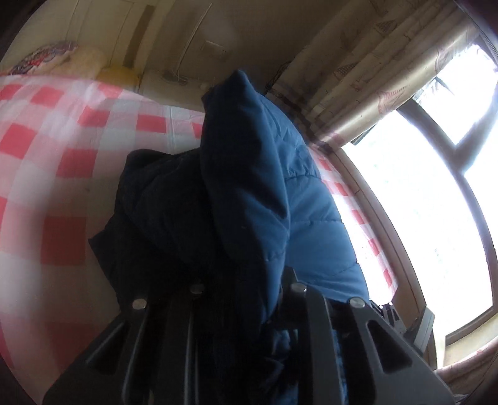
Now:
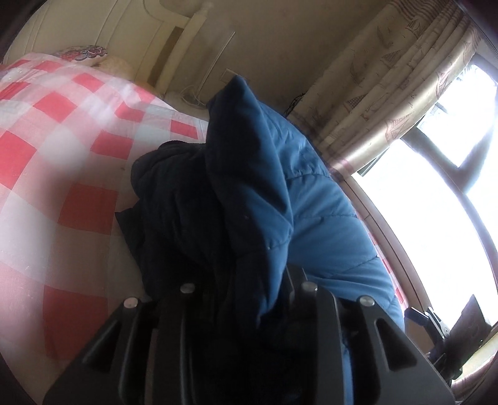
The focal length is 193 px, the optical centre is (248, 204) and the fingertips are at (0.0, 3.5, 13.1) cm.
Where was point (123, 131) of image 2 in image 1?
[87, 143]
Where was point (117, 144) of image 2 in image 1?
[81, 160]
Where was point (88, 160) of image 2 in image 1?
[55, 188]
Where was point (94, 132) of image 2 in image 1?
[57, 154]
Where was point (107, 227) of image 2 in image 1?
[80, 257]
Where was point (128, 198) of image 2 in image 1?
[96, 223]
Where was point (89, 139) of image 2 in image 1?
[53, 164]
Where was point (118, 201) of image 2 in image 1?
[87, 228]
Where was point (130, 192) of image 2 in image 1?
[97, 215]
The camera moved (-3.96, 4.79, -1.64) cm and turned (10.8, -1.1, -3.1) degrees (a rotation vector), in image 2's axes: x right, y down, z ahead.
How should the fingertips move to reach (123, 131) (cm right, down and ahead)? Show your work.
In image 1: (87, 143)
Lens distortion: too large to triangulate
Depth by eye ≈ 23.7 cm
Right of the camera ≈ -19.2 cm
Down from the camera ≈ -11.3 cm
Offset = (right, down, depth) - fingertips = (-19.2, -11.3, 23.7) - (0.0, 3.5, 13.1) = (-19.2, -14.8, 10.6) cm
Would closing now pinch that exact spot? no
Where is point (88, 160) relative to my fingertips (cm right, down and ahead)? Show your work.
In image 1: (55, 188)
Lens distortion: noticeable, but triangulation still works here
Without the rotation = (55, 188) rotated by (-10.8, 1.1, 3.1) degrees = (63, 214)
Parallax in y = 214 - 160 = 54 px
Pixels from centre = 214 - 204 = 10 px
Depth = (focal length · move down - pixels from centre · move ahead) / parallax = (193 · 4.79 - 10 · (-1.64)) / 54 = (924.47 - (-16.4)) / 54 = 940.87 / 54 = 17.4 cm
Right of the camera ≈ -19.9 cm
Down from the camera ≈ -5.5 cm
Offset = (right, down, depth) - fingertips = (-19.9, -5.5, 17.4) - (0.0, 3.5, 13.1) = (-19.9, -9.0, 4.3) cm
Would closing now pinch that exact spot? no
